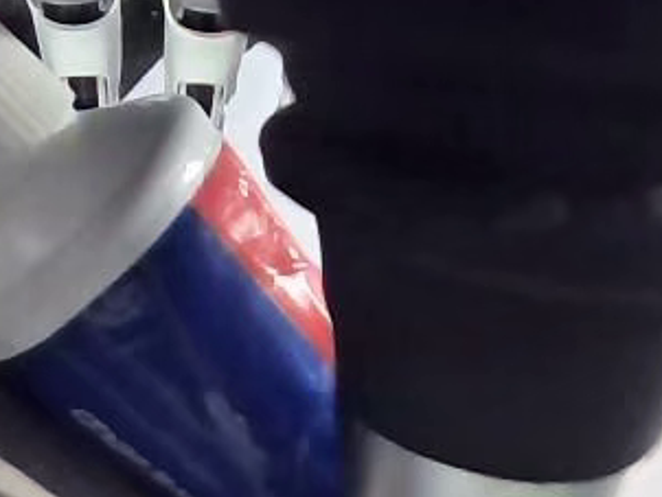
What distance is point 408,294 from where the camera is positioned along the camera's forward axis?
0.232 feet

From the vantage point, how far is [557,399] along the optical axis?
76 mm

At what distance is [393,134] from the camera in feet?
0.206

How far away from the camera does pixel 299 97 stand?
69 mm

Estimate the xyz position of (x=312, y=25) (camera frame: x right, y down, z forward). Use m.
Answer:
(-0.002, -0.020, 0.061)

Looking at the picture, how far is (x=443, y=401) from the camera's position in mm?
77

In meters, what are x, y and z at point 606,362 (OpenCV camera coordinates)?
(0.028, 0.012, 0.073)

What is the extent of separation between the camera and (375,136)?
64 millimetres

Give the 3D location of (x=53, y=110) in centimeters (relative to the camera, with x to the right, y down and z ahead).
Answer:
(-4.5, -2.3, 10.2)

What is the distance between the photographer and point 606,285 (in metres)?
0.063

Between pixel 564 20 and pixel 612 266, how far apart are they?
2.2 cm

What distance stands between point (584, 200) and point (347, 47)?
24 mm

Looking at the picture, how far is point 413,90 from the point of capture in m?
0.060

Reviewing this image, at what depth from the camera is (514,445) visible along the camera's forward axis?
7.9 centimetres

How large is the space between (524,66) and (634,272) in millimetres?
21
